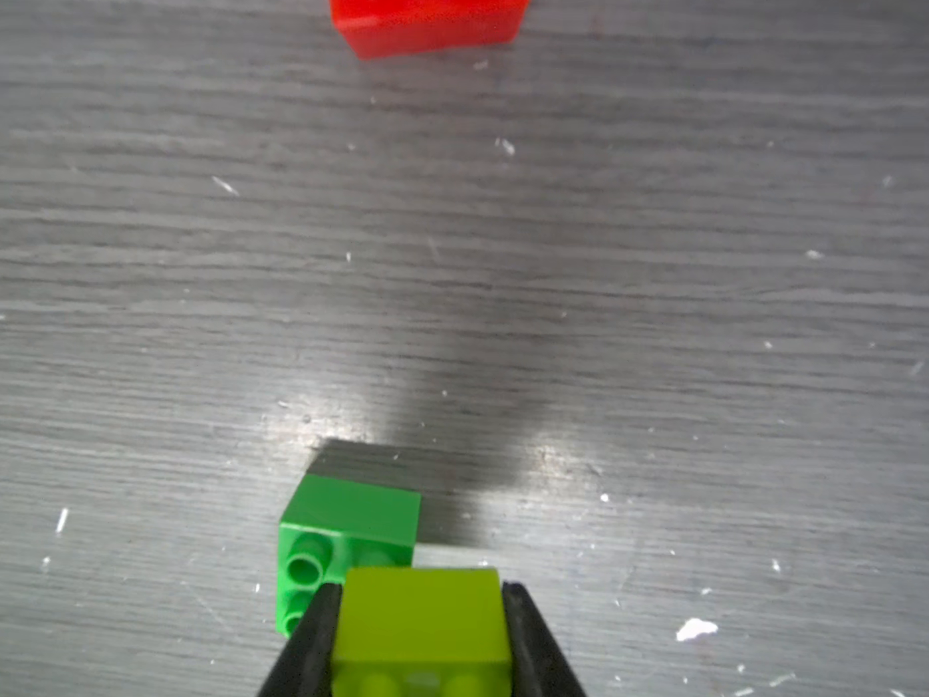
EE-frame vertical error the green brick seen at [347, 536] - Up 0.8 cm
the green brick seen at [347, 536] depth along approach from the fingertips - 1.0 cm
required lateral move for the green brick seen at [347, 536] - Left
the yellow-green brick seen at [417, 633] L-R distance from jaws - Left 0.3 cm
